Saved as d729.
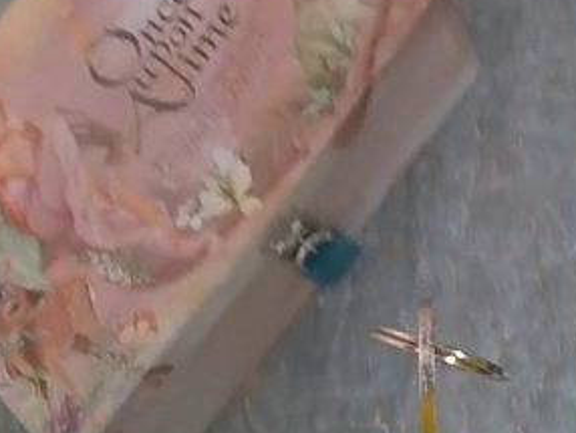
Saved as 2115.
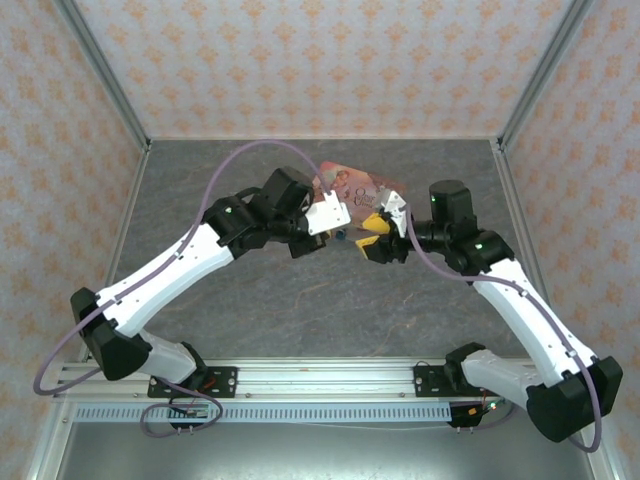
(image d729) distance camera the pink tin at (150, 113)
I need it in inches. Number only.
13.6

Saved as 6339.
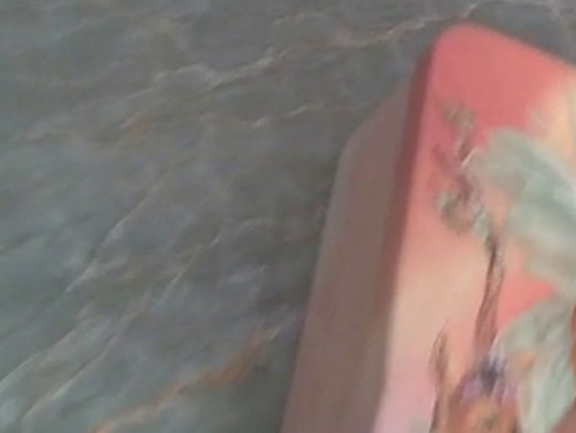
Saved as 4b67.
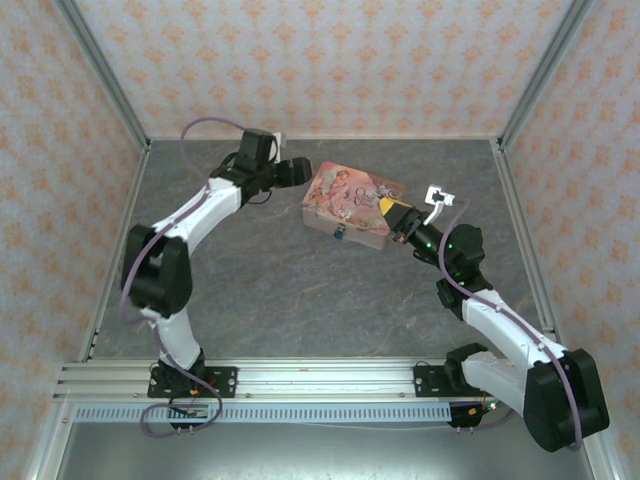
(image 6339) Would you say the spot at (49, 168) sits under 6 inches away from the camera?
No.

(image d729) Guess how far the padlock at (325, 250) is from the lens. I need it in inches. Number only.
13.7

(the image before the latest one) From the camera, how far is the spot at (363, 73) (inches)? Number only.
12.2

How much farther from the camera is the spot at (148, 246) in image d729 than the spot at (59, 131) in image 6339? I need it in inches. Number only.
2.3

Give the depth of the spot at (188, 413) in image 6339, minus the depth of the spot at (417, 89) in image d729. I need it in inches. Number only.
-3.2

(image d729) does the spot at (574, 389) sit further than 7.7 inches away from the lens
Yes.

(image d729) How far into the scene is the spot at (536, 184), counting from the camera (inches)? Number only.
13.8

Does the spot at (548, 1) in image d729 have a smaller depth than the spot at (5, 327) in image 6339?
No.

